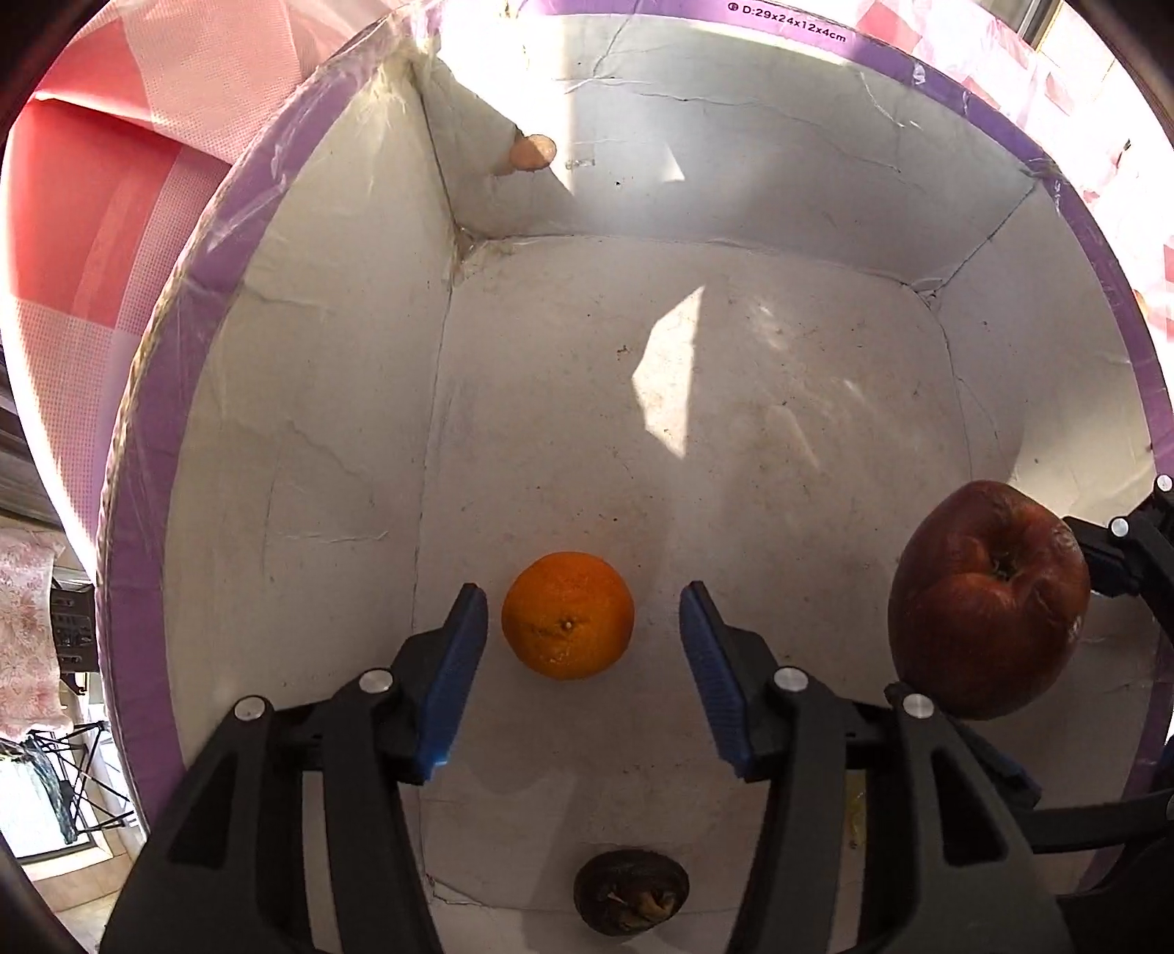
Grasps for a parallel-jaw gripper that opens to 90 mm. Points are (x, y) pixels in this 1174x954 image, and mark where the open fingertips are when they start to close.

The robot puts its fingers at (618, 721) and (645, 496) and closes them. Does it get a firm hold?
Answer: No

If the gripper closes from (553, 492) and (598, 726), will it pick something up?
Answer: Yes

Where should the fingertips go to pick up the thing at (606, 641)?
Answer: [[553, 714], [586, 505]]

